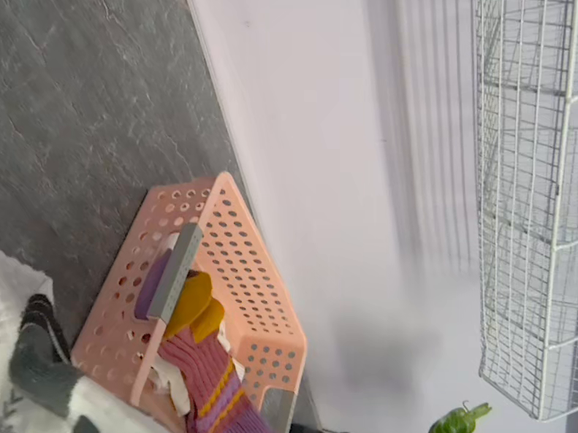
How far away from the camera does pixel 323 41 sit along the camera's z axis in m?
0.571

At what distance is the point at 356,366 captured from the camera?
89.7cm

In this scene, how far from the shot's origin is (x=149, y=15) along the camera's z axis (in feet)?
1.495

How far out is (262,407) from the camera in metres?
0.592

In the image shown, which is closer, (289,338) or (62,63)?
(62,63)

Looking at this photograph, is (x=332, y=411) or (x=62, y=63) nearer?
(x=62, y=63)

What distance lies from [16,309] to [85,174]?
12.7 cm

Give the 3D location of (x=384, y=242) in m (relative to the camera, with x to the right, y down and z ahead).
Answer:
(0.114, 0.034, 0.723)

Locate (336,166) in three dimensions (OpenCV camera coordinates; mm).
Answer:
(50, -58, 664)

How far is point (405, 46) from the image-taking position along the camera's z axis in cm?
56.3

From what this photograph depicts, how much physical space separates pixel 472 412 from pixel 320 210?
0.308 metres

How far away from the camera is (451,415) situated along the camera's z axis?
717mm

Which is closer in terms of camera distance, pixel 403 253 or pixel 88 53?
pixel 88 53

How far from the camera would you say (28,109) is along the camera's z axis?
31.8 centimetres

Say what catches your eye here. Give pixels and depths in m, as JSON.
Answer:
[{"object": "maroon striped sock", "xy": [213, 398], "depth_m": 0.504}, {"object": "pink basket", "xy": [256, 283], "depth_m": 0.552}]

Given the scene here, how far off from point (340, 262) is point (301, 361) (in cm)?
18.6

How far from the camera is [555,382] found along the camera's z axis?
2.483 ft

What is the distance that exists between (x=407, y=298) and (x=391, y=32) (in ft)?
1.190
